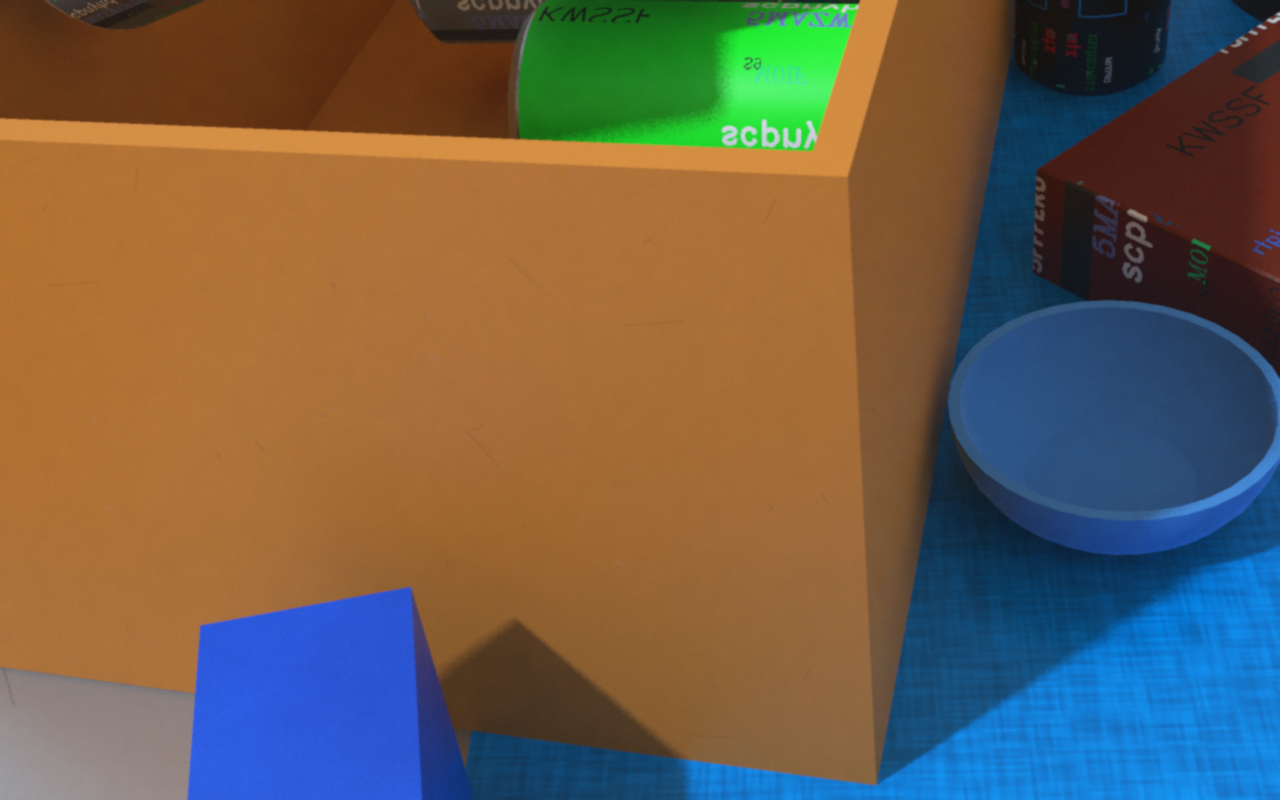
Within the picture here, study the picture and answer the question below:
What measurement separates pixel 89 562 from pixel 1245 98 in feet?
1.180

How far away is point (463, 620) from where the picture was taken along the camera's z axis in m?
0.403

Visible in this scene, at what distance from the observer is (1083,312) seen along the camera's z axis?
1.567 ft

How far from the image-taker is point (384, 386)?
1.172 ft

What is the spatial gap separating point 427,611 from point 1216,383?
220 millimetres

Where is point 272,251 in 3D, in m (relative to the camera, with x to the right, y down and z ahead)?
(-0.072, -0.029, 0.340)

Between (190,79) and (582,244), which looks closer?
(582,244)

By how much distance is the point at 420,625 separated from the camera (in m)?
0.376

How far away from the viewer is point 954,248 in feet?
1.602

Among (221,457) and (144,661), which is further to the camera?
(144,661)

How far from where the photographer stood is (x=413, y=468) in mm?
372

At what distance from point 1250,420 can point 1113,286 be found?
74 mm

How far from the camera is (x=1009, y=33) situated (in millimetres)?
626

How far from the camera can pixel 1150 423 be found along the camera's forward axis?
0.477 m

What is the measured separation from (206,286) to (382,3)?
38.5 cm

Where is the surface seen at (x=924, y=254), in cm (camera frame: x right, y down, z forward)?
(6.8, -3.5, 41.7)

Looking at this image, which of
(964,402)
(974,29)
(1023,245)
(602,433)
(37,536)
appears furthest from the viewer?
(1023,245)

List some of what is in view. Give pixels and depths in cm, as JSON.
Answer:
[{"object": "bowl", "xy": [1116, 424], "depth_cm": 48.1}]
